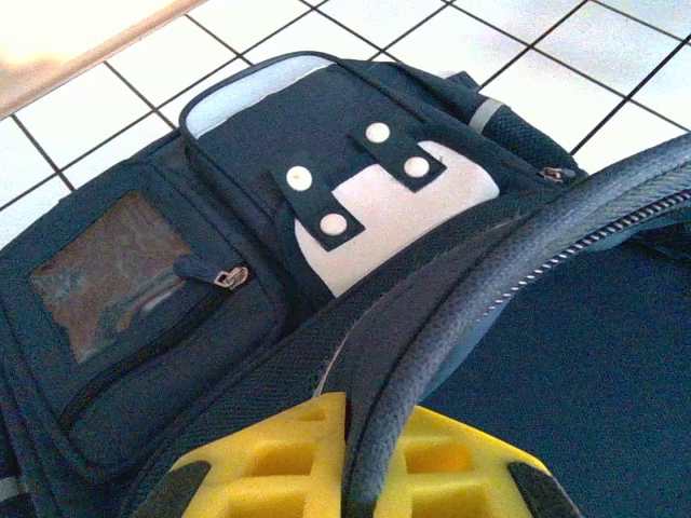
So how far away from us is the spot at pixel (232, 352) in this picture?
0.215 m

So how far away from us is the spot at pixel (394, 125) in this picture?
0.257 m

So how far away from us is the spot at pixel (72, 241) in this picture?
0.261 m

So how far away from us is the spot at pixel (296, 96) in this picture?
0.278 m

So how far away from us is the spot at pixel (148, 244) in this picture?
0.252 m

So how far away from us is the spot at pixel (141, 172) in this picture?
0.276 m

